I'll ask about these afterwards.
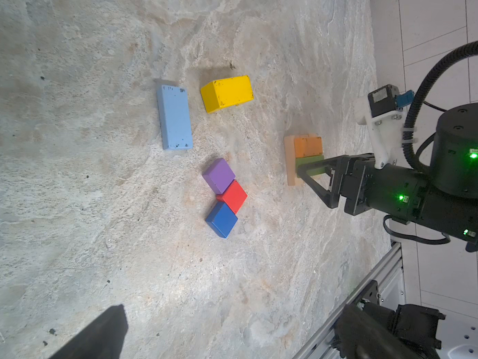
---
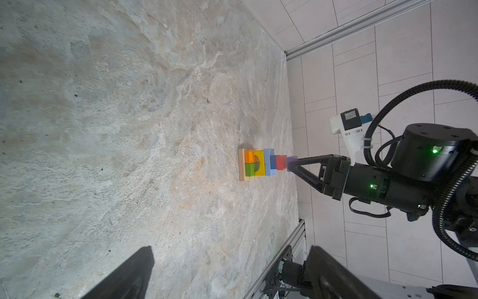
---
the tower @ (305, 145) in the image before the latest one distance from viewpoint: 37.2 cm
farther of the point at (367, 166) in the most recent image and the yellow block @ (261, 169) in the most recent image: The yellow block @ (261, 169) in the most recent image
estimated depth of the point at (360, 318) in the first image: 8.1 cm
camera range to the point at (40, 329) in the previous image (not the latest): 17.5 cm
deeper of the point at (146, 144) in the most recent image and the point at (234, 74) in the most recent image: The point at (234, 74) in the most recent image
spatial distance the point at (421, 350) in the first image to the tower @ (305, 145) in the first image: 39.2 cm
